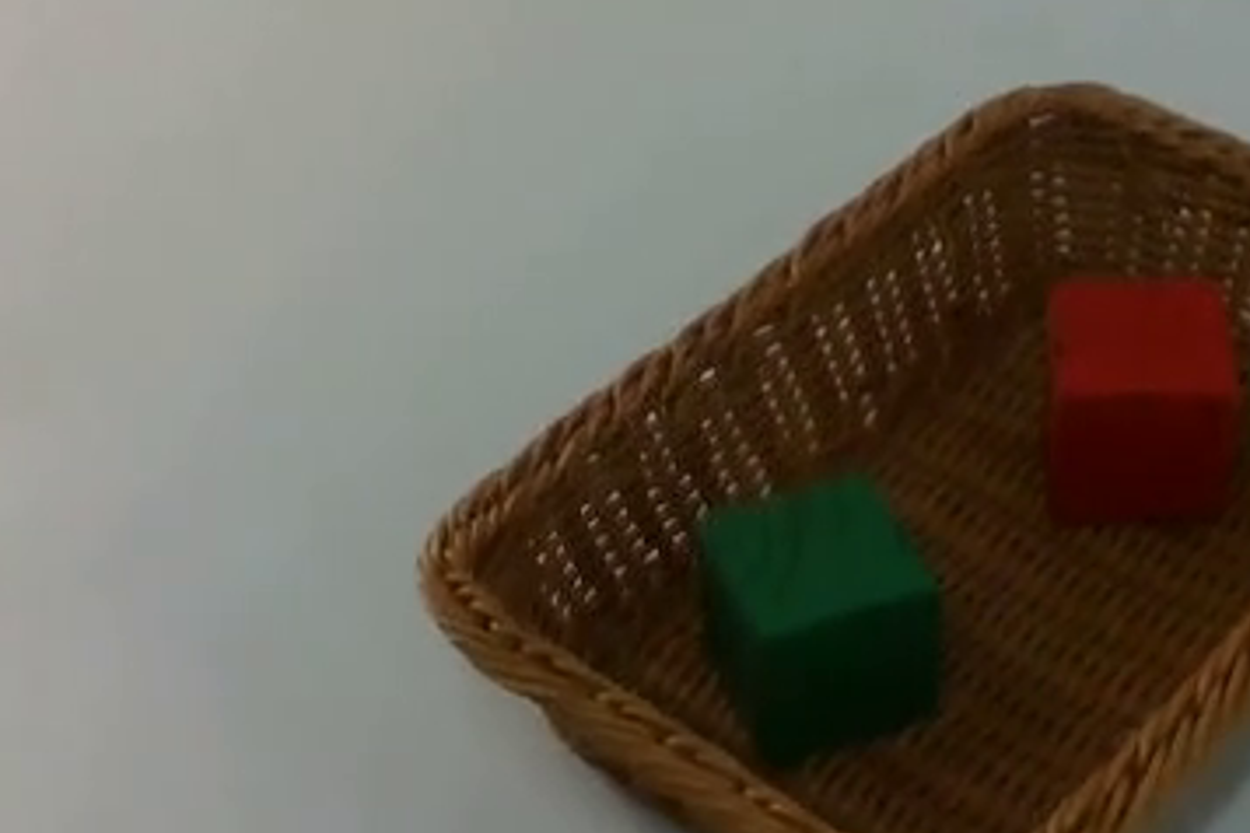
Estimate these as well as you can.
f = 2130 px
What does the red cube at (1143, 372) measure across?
0.050 metres
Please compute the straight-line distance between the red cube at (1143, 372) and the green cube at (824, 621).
0.125 metres
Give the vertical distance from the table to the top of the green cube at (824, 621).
0.062 metres
